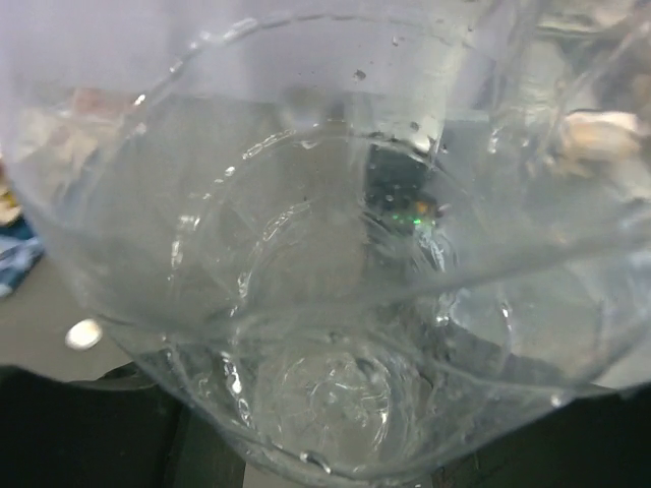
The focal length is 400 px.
From the camera, how far is the surface at <19, 346>? No need to be exact.
About 17 inches
At what distance from the camera does the surface at <99, 347> appear? No need to be exact.
About 18 inches
Give the depth of the surface at <93, 327> relative to the camera. No need to be exact.
About 18 inches
